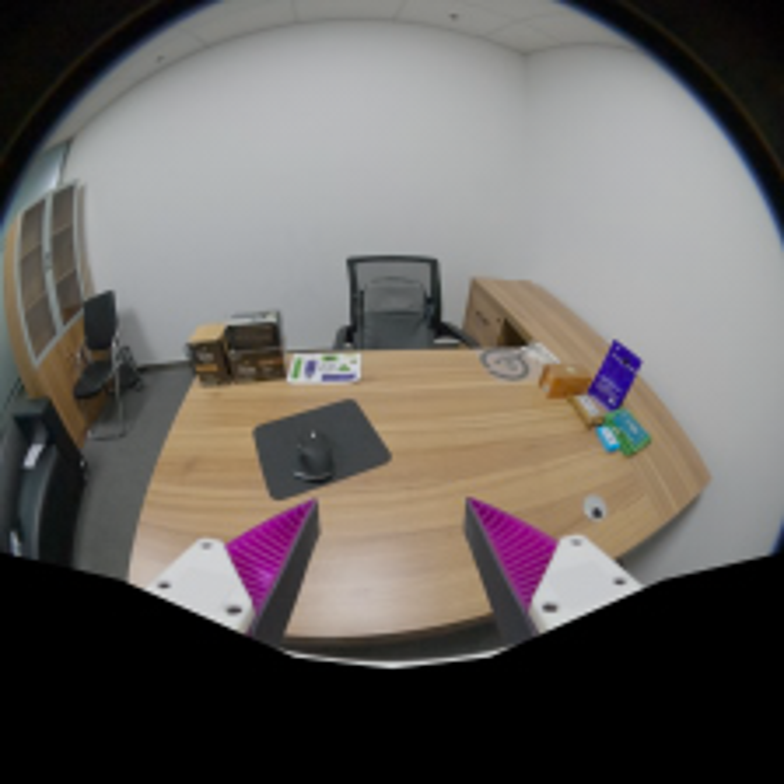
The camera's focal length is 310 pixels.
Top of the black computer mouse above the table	0.05 metres.
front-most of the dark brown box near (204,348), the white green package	The dark brown box.
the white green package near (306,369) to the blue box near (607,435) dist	0.85 metres.
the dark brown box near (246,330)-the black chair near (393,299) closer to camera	The dark brown box.
